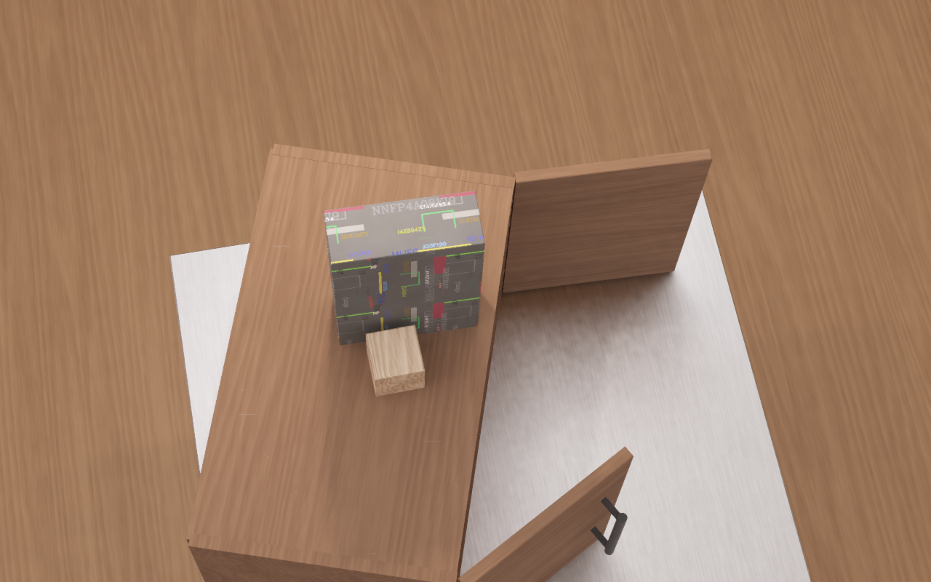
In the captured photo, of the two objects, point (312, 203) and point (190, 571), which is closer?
point (312, 203)

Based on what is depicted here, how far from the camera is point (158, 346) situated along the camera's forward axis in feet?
9.737

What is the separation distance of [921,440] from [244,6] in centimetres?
149.2

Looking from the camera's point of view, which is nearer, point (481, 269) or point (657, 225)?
point (481, 269)

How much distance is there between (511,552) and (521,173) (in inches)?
17.15

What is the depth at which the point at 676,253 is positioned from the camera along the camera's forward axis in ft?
7.039

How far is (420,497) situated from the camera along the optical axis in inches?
68.75

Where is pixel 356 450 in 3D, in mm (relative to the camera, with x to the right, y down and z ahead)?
(-114, 167, 1765)

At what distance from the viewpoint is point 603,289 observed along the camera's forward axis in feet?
7.178

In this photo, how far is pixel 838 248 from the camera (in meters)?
3.082

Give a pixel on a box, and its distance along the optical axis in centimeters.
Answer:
[406,265], 165.0 centimeters

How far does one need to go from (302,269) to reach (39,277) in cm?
130.4

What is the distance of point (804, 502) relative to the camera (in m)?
2.887

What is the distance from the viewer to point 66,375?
2941 millimetres

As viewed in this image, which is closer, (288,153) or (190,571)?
(288,153)

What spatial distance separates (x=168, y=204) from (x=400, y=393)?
1397 mm

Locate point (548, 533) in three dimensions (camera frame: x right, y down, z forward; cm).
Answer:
(8.8, 25.6, 178.5)

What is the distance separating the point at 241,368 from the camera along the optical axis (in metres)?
1.798
